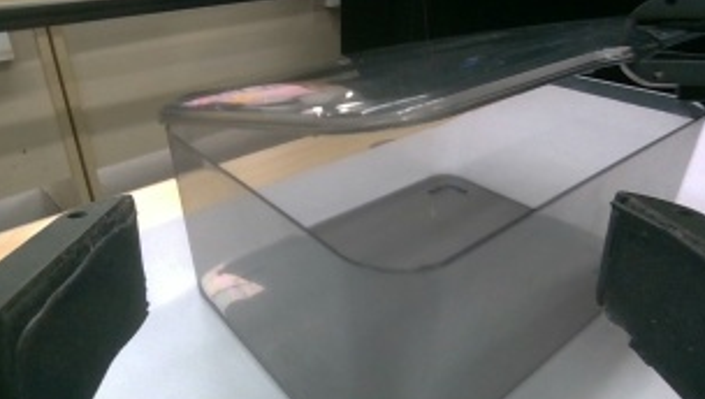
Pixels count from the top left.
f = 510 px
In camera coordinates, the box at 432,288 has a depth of 14.5 cm.
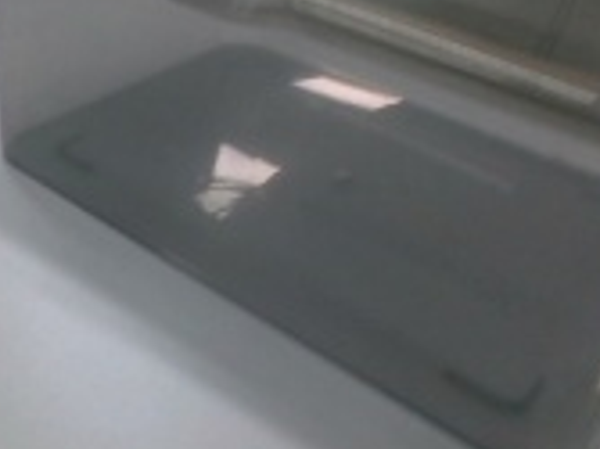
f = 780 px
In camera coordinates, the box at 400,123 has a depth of 17.8 cm.
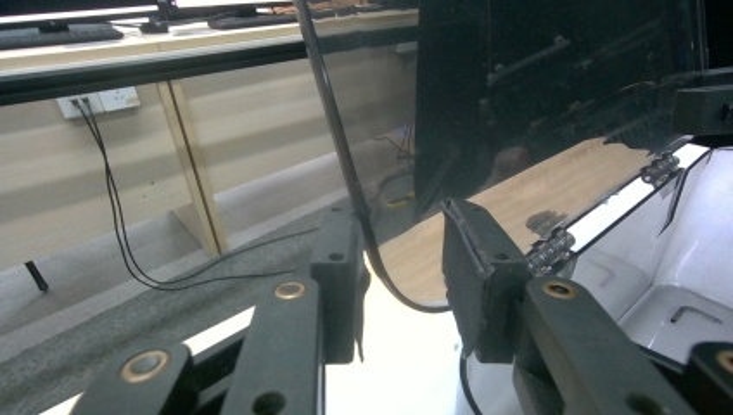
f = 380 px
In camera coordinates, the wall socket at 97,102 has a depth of 94.4 cm.
